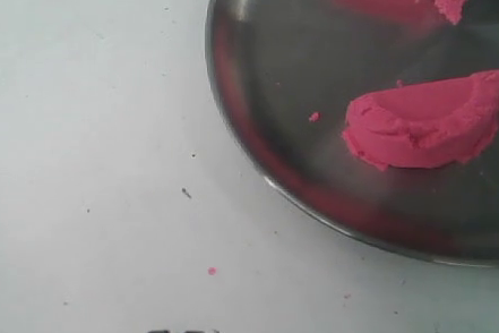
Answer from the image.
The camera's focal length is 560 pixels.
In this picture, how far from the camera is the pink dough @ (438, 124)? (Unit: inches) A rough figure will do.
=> It's 10 inches away.
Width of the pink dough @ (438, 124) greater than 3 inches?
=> no
